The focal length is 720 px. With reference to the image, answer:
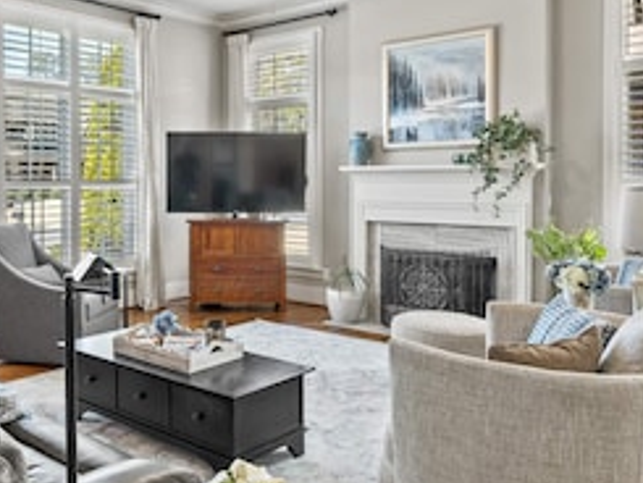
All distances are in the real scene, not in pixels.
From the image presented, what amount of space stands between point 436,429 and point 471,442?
105 millimetres

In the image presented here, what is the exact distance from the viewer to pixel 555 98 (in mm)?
6077

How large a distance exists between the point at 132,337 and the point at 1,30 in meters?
3.50

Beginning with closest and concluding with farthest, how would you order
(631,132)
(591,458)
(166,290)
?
(591,458)
(631,132)
(166,290)

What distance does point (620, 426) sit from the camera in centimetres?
224

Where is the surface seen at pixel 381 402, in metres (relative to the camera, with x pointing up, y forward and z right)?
(-0.90, 4.33, 0.28)

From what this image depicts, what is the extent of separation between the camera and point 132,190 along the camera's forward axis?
22.6 ft

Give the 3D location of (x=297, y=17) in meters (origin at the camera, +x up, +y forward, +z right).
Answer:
(2.29, 7.33, -0.29)

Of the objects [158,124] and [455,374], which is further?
[158,124]

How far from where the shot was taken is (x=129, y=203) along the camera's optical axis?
22.6ft

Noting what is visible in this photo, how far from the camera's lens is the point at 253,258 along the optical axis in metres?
6.88

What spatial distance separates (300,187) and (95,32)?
2457mm

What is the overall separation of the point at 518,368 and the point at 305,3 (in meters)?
5.72

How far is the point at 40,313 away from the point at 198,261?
7.79 ft

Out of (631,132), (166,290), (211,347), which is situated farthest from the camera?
(166,290)

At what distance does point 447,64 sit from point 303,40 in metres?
1.69

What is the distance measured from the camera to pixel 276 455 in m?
3.39

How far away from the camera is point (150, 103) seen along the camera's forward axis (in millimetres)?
6799

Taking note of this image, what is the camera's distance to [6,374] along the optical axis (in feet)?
14.8

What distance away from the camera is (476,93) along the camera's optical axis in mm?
6204

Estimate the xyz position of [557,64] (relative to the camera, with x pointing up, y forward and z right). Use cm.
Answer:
(139, 609, 172)

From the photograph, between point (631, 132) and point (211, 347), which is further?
point (631, 132)

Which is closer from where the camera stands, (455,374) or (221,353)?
(455,374)
